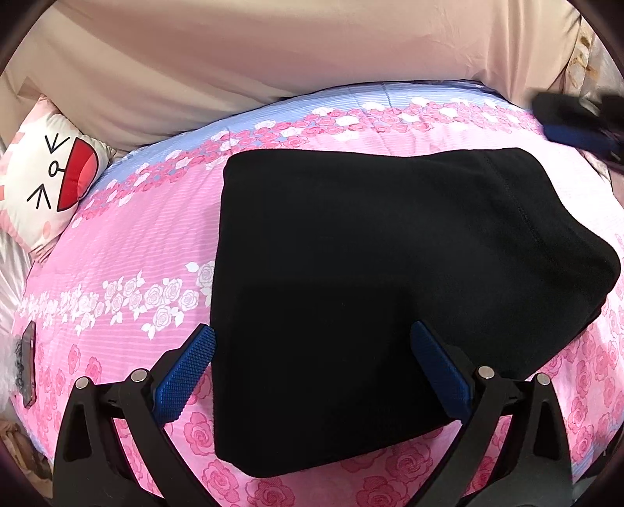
Query: Checking: how far is the spot at pixel (401, 275) from my camera right now?
Result: Estimated at 4.8 inches.
Query: Checking: how far is the spot at pixel (312, 385) from my camera right now?
Result: Estimated at 3.9 inches.
Query: Checking: how far is the black pants at (371, 293) from my camera right now?
Result: Estimated at 4.6 inches.
Query: Checking: how far is the beige headboard at (293, 50) from my camera right now?
Result: Estimated at 11.3 inches.
Query: Checking: how far is the pink rose-print bedspread at (136, 241) from my camera right now?
Result: Estimated at 9.7 inches.
